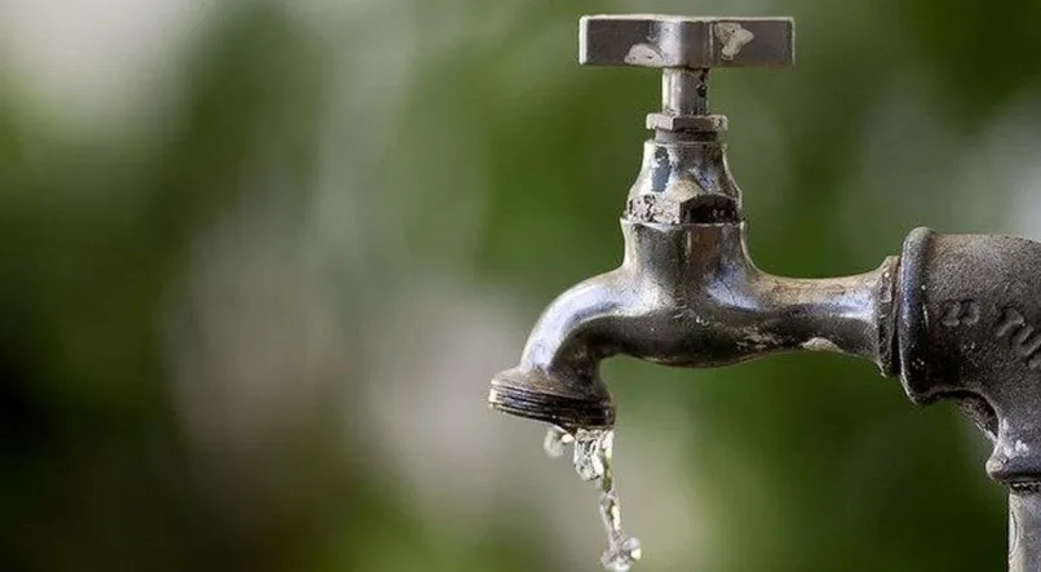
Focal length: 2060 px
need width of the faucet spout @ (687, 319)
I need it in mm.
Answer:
Somewhere near 32 millimetres.
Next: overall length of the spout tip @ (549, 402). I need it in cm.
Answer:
I'd say 2.9 centimetres.
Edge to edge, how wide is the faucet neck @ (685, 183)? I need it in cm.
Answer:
2.3 centimetres, roughly.
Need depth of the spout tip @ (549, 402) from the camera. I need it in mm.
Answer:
It's about 464 millimetres away.
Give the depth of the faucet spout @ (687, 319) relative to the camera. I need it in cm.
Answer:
Estimated at 45.9 centimetres.
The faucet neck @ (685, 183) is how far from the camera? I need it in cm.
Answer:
The depth is 45.2 centimetres.
